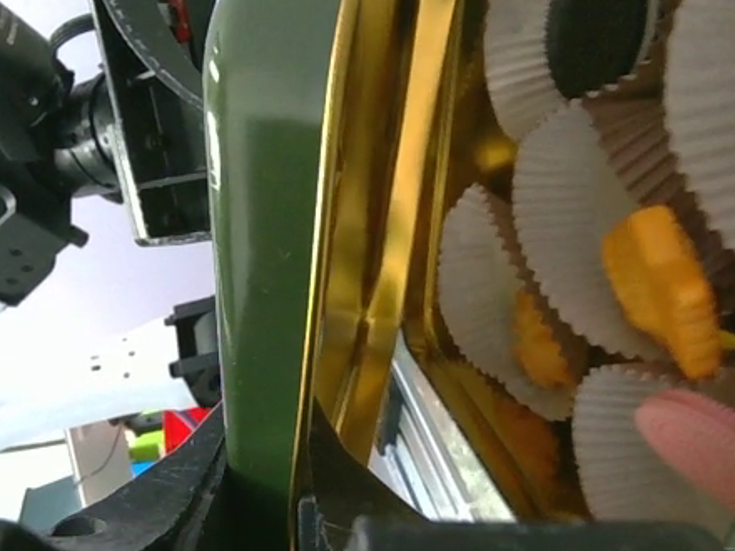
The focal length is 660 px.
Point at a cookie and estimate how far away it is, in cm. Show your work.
Location: (658, 284)
Edges: (629, 215), (702, 376)
Size in pixels = sqrt((702 - 629)**2 + (376 - 215)**2) = 177 px
True size ~ 4.1 cm
Depth = focal length * true size / size in pixels = 660 * 4.1 / 177 = 15.3 cm
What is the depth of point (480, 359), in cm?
26.3
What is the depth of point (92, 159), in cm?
31.1
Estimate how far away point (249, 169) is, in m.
0.08
